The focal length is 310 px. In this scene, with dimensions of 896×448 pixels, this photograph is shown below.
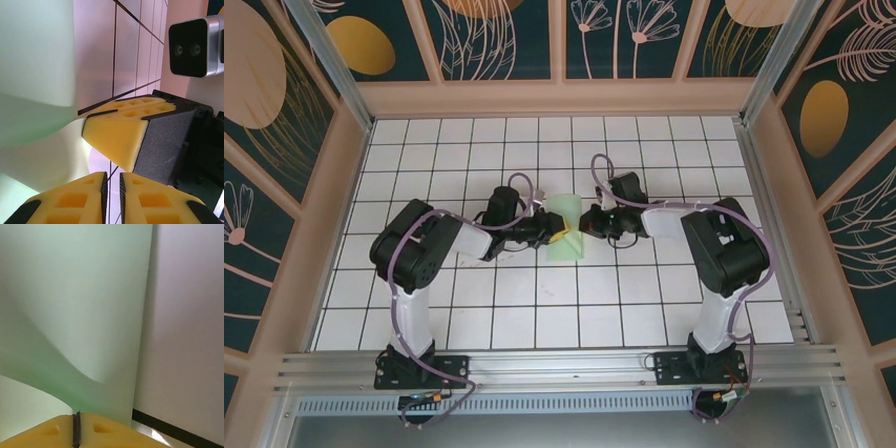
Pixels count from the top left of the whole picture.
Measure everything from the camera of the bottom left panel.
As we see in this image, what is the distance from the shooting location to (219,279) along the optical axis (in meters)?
0.08

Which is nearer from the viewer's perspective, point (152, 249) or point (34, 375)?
point (152, 249)

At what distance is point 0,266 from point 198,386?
0.10 m

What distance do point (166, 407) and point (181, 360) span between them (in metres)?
0.02

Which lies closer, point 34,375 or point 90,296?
point 90,296

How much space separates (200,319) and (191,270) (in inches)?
0.52

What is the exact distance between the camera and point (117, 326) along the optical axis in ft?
0.33

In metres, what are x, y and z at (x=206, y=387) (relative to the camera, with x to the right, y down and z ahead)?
(0.025, 0.014, 0.087)

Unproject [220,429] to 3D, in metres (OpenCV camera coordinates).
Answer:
(0.029, 0.025, 0.087)

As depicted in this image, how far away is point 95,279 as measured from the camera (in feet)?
0.33

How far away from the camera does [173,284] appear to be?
0.09 m

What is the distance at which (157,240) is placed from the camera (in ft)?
0.29

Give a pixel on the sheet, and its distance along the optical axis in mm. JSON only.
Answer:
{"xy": [71, 246], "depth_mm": 105}

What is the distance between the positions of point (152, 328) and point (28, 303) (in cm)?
5.6

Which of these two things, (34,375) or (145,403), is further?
(34,375)

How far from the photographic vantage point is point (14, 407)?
140 millimetres

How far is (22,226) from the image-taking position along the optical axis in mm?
118

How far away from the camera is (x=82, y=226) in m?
0.10
